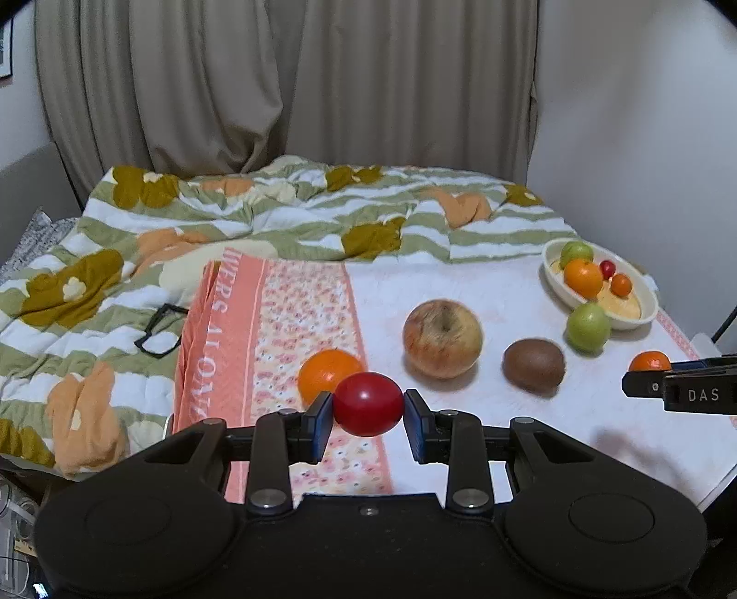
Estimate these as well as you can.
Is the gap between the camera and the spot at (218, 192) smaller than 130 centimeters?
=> Yes
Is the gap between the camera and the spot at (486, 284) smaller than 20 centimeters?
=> No
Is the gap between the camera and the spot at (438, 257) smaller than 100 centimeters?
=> Yes
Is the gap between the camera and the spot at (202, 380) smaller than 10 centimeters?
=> No
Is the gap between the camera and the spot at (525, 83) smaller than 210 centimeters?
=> Yes
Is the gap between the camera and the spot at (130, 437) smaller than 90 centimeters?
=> Yes
